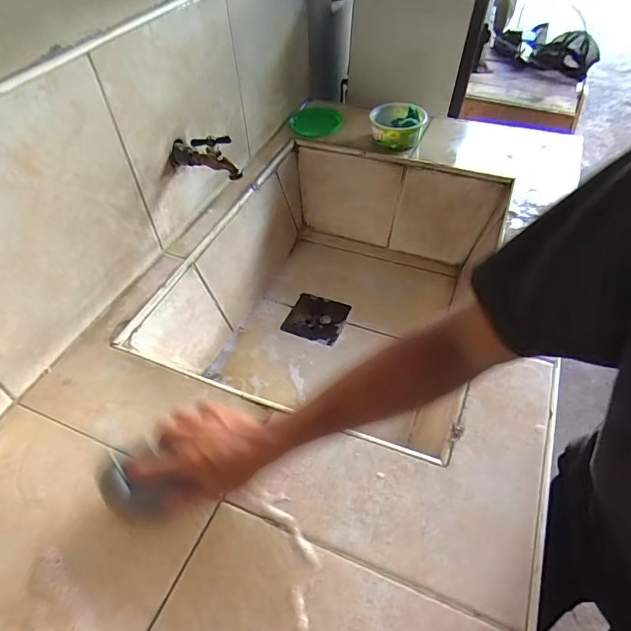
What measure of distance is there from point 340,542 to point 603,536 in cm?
26.8

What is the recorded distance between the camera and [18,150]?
1.519 feet

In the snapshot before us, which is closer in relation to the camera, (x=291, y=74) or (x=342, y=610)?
(x=342, y=610)

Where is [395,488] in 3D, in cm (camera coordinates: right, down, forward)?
(8.3, 17.9, 45.8)

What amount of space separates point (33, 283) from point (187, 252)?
0.823 feet

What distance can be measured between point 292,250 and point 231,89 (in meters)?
0.345

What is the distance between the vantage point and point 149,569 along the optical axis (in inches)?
16.21

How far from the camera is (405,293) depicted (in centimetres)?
94.7

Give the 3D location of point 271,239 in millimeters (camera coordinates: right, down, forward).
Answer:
(-92, -159, 927)

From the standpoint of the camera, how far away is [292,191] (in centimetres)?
99.2

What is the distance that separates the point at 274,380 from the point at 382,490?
0.343m

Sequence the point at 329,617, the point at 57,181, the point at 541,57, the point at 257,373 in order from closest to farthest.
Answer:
the point at 329,617, the point at 57,181, the point at 257,373, the point at 541,57

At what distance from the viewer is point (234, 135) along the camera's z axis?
33.16 inches

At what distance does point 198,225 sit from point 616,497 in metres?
0.695

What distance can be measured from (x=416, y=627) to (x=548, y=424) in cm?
25.7

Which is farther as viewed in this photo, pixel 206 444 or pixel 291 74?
pixel 291 74

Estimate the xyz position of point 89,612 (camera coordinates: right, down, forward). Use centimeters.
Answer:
(-20.1, 26.4, 39.2)

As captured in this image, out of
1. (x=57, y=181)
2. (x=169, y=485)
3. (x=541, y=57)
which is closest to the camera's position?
(x=169, y=485)

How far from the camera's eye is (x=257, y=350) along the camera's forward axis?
81.3cm

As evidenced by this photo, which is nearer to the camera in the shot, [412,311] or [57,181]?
[57,181]

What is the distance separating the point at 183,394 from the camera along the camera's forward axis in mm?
550

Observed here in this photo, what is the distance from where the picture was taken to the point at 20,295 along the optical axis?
51.4 cm

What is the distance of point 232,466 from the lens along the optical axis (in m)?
0.418
